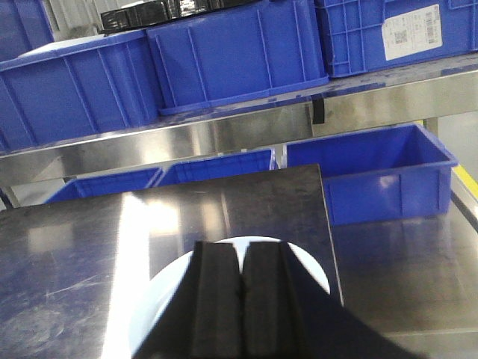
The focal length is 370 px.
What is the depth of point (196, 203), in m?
0.576
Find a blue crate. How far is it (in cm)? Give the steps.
Location: (255, 50)
Endpoints: (156, 69), (318, 37)
Size in the image = √((318 - 156)² + (69 - 37)²) = 165 px
True size ≈ 34.1 cm
Distance from the camera = focal length · true size / size in the image = 370 · 34.1 / 165 = 76.5 cm
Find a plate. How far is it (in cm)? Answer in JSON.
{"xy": [154, 299], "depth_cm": 37.2}
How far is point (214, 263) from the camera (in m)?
0.102
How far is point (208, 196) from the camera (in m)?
0.588
